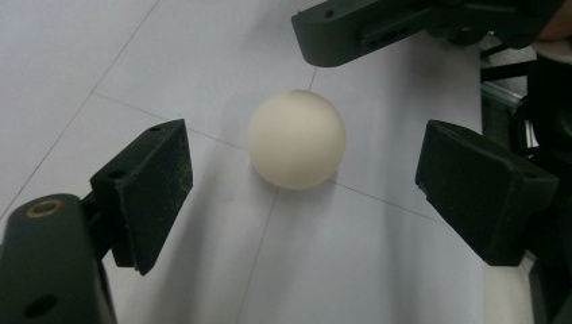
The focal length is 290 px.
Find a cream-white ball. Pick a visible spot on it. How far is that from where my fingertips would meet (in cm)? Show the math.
Where the fingertips would meet: pixel (298, 149), depth ≈ 10.8 cm
Cream-white ball: pixel (297, 139), depth ≈ 10.6 cm
Forward = object depth - fingertip depth = 10.6 - 10.8 = -0.2 cm
Right of the fingertips ≈ -0.1 cm
Down from the fingertips ≈ -0.3 cm
Straight-line distance = √(forward² + right² + down²) = √((-0.2)² + (-0.1)² + (-0.3)²) = 0.4 cm
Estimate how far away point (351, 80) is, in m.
0.169
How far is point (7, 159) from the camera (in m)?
0.112
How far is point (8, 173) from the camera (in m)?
0.110
